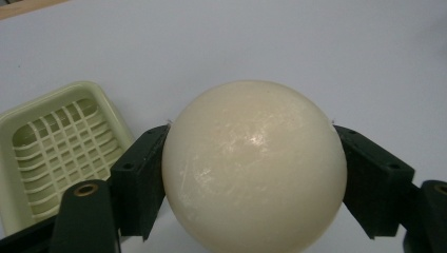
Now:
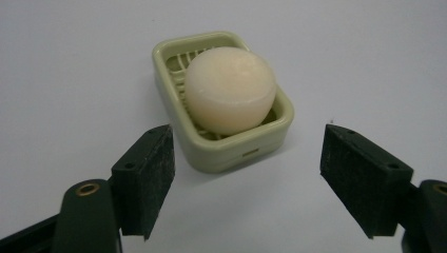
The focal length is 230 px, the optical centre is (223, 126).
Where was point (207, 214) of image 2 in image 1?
out of view
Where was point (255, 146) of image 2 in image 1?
hidden
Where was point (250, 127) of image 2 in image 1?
hidden
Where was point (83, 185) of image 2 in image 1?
on the gripper
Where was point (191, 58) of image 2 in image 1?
[49, 121]
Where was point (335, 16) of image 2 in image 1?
[240, 13]
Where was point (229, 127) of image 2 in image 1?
hidden
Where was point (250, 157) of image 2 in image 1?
hidden
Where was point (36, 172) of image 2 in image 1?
out of view
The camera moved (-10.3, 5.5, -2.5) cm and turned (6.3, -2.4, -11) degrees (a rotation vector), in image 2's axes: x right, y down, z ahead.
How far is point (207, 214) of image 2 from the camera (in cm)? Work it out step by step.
In image 1: out of view, so can't triangulate
Depth by eye: about 15.4 cm
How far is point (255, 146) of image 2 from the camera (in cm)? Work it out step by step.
In image 1: hidden, so can't triangulate
Depth by eye: about 16.5 cm
